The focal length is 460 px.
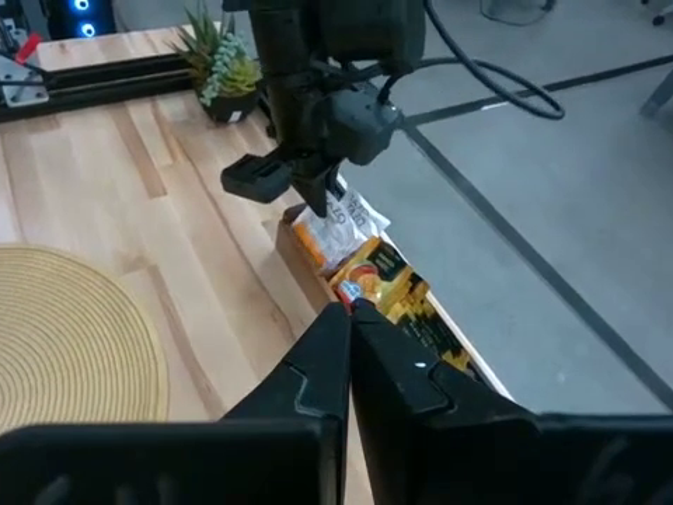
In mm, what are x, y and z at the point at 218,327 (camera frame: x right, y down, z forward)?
(-122, 77, 462)

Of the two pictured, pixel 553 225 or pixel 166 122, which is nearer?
pixel 166 122

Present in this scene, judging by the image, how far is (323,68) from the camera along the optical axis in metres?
0.36

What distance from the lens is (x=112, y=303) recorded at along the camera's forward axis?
0.45 metres

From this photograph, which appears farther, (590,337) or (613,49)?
(613,49)

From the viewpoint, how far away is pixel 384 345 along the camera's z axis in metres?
0.08

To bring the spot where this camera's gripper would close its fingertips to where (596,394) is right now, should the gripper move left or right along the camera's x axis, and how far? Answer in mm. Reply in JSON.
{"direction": "right", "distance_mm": 800}

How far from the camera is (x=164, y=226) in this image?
52.7 cm

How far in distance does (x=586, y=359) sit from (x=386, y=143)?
1.45m

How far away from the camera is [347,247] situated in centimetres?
47.5

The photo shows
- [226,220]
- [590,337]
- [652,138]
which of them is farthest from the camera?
[652,138]

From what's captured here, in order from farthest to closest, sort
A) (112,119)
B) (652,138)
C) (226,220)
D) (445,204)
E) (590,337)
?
1. (652,138)
2. (445,204)
3. (590,337)
4. (112,119)
5. (226,220)

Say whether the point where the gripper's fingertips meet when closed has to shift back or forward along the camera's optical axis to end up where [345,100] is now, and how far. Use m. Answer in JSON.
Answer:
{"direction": "forward", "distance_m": 0.261}

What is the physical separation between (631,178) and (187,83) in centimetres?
220.9

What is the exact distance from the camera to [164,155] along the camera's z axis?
0.60 meters

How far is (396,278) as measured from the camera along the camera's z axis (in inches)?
17.35

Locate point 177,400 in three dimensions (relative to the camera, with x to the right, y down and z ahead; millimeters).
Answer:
(-146, 135, 410)

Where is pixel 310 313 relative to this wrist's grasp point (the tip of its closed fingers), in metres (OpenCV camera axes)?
(-0.034, 0.048, 0.383)

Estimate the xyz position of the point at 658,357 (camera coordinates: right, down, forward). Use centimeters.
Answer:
(108.5, 35.3, 158.6)

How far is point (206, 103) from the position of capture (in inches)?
23.87

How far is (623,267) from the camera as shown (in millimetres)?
1828

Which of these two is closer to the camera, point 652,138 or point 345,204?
point 345,204

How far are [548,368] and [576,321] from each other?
0.810 feet

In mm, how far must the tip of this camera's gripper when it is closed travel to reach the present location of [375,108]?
297

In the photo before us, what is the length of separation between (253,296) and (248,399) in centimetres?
43.6

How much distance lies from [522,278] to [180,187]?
4.720 ft

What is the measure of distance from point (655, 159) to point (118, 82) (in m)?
2.54
